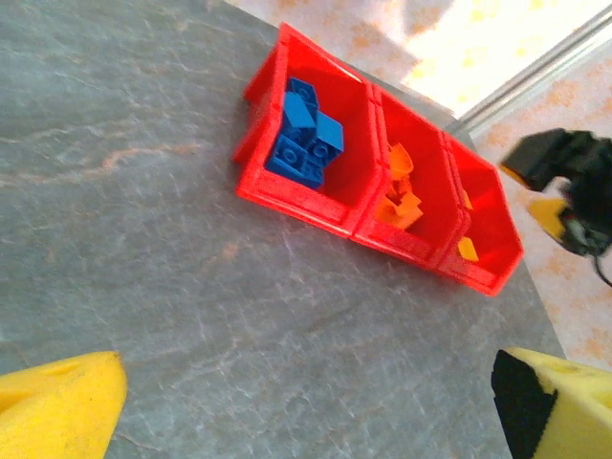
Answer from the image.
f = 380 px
Measured from the fingertips, the blue lego seen at [288, 162] is 262 mm away.
